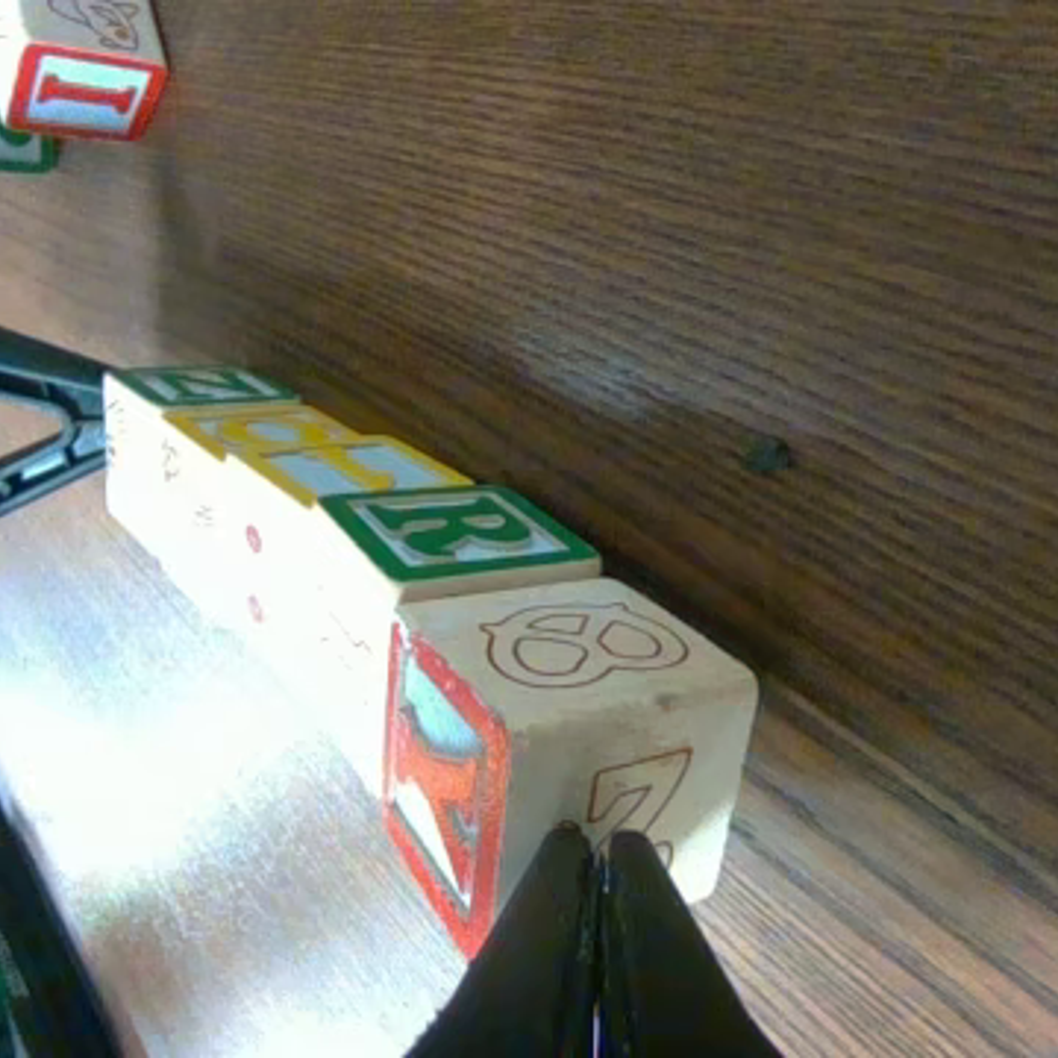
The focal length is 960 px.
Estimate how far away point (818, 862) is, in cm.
11.5
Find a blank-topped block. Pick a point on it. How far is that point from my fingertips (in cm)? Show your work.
Where the fingertips would meet: at (589, 876), depth ≈ 9.5 cm
Blank-topped block: at (571, 709), depth ≈ 9.4 cm
Ahead = object depth − fingertip depth = 9.4 − 9.5 = -0.1 cm
Right of the fingertips ≈ -0.2 cm
Down from the fingertips ≈ -1.7 cm
Distance = √(ahead² + right² + down²) = √((-0.1)² + (-0.2)² + (-1.7)²) = 1.7 cm
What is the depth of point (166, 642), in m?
0.279
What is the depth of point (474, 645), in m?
0.104
